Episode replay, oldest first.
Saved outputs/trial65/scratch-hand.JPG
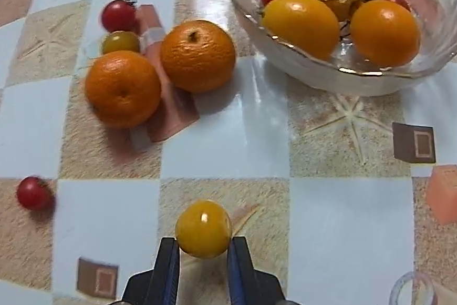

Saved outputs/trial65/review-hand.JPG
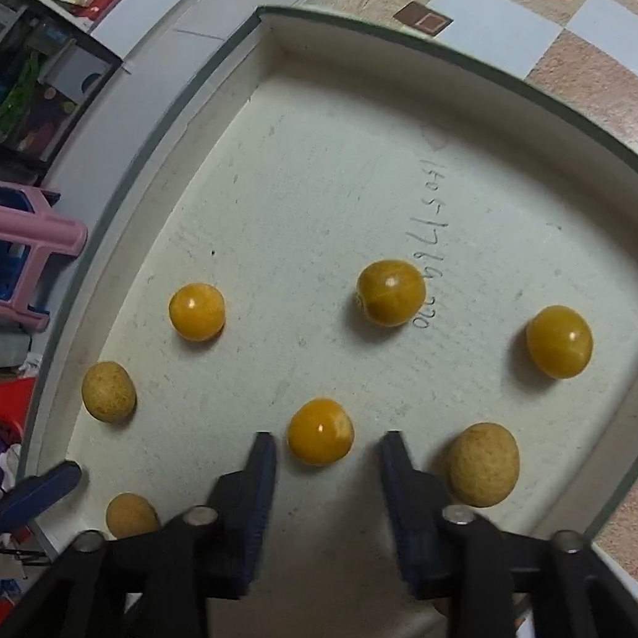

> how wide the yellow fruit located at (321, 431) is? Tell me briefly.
The yellow fruit located at (321, 431): about 2.3 centimeters.
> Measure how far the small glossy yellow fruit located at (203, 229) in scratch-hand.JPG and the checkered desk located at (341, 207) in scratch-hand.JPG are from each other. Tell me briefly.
Around 6.8 centimeters.
